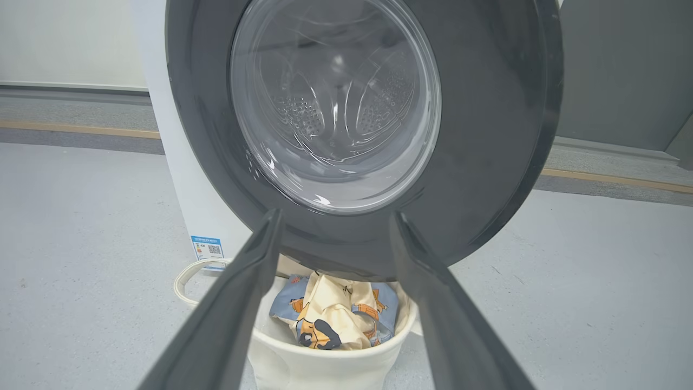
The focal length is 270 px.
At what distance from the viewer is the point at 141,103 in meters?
1.225

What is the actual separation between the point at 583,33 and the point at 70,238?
2182 millimetres

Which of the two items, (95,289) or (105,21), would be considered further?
(105,21)

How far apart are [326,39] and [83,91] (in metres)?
1.526

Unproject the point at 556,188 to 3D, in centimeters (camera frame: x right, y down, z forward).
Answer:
(104.5, 0.1, 128.0)

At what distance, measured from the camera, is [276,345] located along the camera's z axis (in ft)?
1.170

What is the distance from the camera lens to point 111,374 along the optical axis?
0.473 meters

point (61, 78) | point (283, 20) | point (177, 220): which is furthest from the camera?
point (61, 78)

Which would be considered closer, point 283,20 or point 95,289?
point 283,20

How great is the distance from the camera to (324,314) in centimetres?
39.2

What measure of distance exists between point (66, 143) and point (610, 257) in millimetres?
2308

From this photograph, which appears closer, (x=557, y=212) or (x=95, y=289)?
(x=95, y=289)

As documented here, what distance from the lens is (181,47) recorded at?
0.356 meters

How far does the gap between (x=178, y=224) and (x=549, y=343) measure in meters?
1.083

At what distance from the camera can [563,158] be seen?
1342 mm

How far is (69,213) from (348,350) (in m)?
1.032

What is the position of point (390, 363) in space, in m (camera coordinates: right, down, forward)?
(0.071, 0.277, 0.411)

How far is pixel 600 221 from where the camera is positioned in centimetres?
109.5

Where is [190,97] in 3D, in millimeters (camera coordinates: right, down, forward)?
(-237, -138, 395)

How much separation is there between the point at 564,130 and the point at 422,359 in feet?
5.119

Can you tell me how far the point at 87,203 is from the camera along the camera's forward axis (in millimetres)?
874

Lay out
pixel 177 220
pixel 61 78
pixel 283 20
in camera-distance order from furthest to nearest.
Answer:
pixel 61 78, pixel 177 220, pixel 283 20

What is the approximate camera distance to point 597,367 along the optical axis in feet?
1.885
